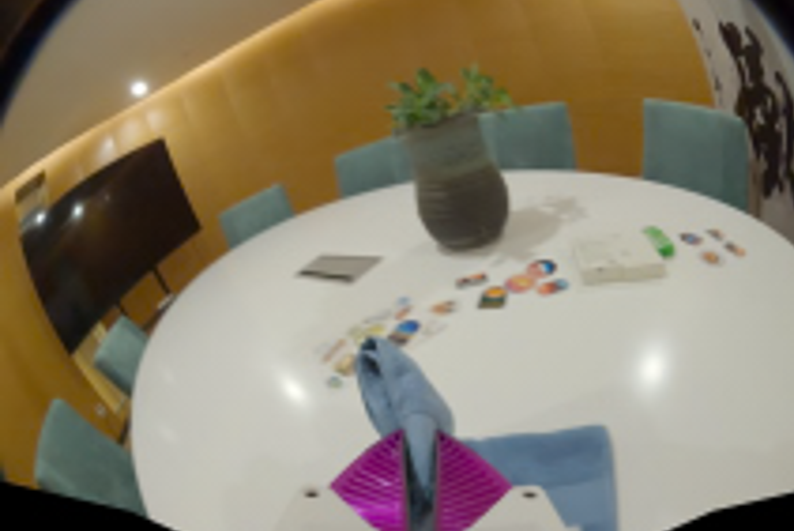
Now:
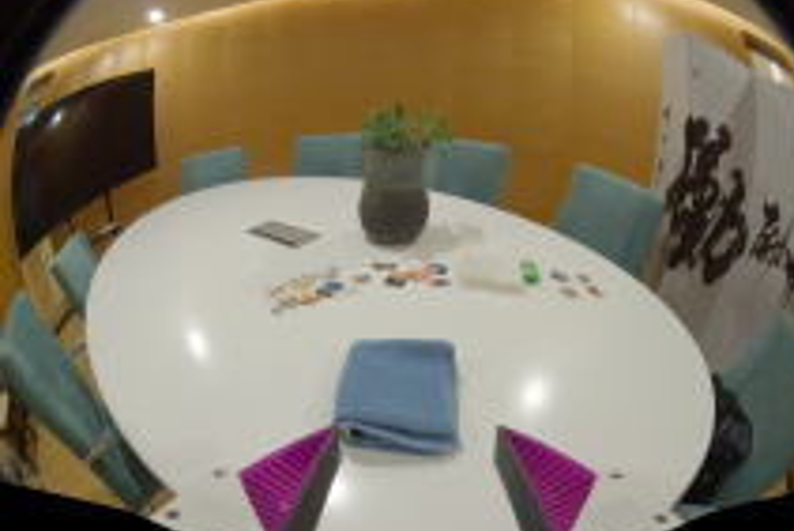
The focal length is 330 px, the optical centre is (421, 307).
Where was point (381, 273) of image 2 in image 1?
[471, 290]
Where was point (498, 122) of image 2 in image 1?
[539, 84]
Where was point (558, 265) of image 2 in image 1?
[683, 224]
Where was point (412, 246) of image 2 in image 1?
[499, 244]
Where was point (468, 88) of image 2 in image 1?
[494, 58]
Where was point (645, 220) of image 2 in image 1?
[733, 146]
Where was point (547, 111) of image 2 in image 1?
[582, 58]
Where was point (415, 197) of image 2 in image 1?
[485, 177]
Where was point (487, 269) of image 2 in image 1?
[610, 251]
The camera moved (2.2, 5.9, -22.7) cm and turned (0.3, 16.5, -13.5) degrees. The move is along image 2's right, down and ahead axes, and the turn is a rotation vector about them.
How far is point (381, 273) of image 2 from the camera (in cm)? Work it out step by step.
Same point in image 1: (471, 290)
Lens distortion: small
Corrected for the turn = (471, 290) rotated by (-0.3, -16.5, 13.5) degrees = (379, 293)
Disparity in y = 293 − 273 = 20 px
Pixels from centre = 293 − 307 = -14 px
Depth = (focal length × move down − pixels from centre × move ahead) ÷ disparity = (330 × 5.9 − (-14) × (-22.7)) ÷ 20 = (1947 − 317.8) ÷ 20 = 1629.2 ÷ 20 = 81.5 cm
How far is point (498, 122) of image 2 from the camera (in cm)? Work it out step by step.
Same point in image 1: (539, 84)
Lens distortion: too large to triangulate
Depth by eye ≈ 249.9 cm
